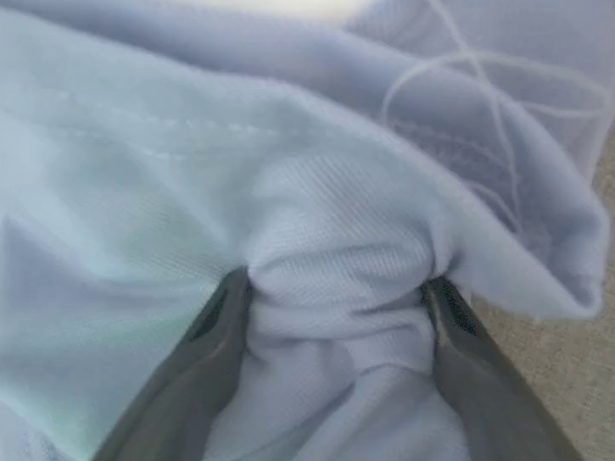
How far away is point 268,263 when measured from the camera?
0.311 ft

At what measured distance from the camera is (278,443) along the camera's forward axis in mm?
90

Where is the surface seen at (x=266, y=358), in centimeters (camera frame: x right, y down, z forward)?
(-0.9, 2.8, 9.5)

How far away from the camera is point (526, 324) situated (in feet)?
0.370

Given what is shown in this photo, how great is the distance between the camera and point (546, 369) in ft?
0.370

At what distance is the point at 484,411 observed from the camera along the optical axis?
0.068 metres

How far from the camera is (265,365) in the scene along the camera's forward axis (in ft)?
0.308

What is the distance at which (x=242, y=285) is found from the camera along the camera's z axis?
9.5 centimetres

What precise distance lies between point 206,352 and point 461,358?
46 mm

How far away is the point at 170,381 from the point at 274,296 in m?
0.030

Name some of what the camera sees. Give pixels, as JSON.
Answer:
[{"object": "crumpled polo shirt", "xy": [150, 180]}]

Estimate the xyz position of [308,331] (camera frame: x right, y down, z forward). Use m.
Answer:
(0.000, 0.022, 0.093)

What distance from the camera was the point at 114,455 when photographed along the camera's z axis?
0.200ft
